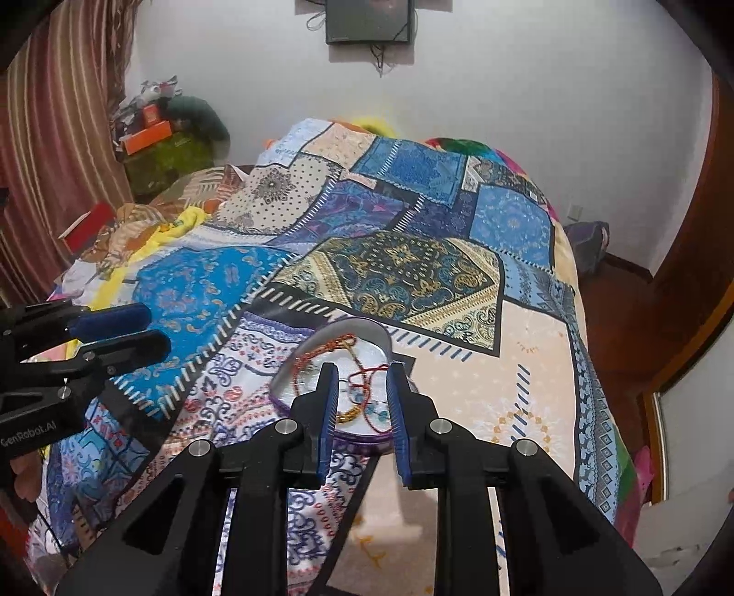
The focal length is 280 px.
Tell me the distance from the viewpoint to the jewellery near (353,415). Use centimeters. 17.6
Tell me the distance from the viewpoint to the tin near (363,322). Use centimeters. 22.2
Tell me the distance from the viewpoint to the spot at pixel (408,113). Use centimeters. 115.4
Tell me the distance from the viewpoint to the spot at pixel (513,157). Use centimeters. 114.9
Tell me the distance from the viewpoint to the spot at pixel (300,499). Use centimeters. 14.5
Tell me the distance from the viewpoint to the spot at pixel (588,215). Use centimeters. 119.0
